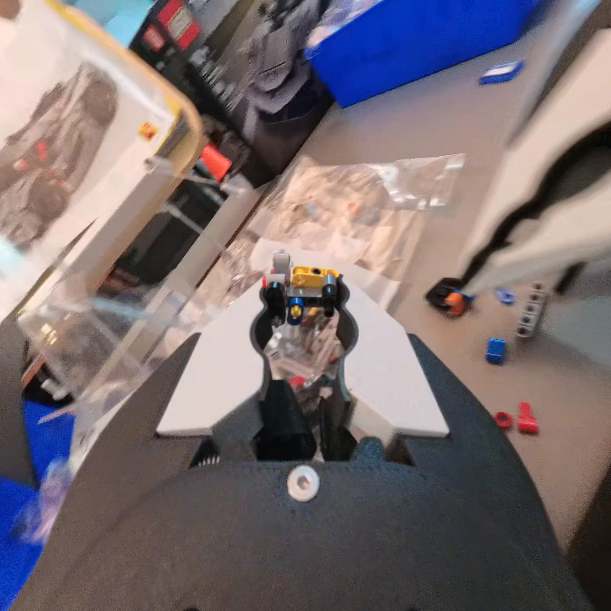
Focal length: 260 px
### the camera and the spot at pixel <437, 598> less than 0.07 meters apart? Write 1 for yes and 0 for no.
1

### Report the depth value at the spot at pixel <211, 440>. No need to be exact.
0.06 meters

### Give me the depth of the spot at pixel <200, 246>. No need to be exact.
0.58 meters

### Tell me the distance from the viewpoint to the spot at pixel <572, 163>. No need to be exact.
0.11 meters

